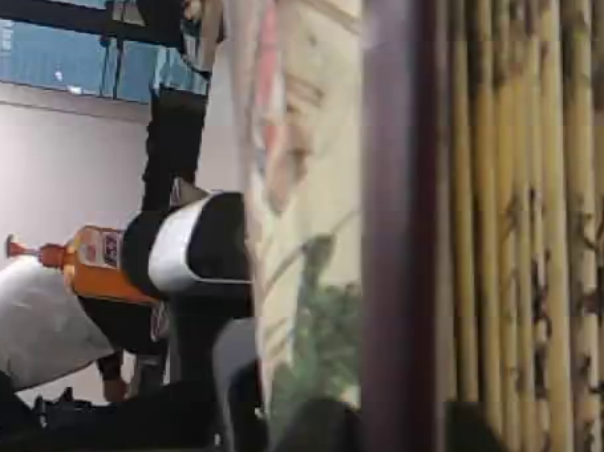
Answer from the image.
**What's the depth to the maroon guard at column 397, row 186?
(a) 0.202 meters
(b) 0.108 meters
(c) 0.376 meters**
(b) 0.108 meters

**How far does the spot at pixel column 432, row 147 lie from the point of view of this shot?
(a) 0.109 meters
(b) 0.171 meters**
(a) 0.109 meters

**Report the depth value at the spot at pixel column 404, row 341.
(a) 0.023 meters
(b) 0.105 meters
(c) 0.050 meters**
(b) 0.105 meters

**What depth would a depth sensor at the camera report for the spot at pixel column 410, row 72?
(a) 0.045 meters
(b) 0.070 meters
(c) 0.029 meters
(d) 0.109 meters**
(d) 0.109 meters

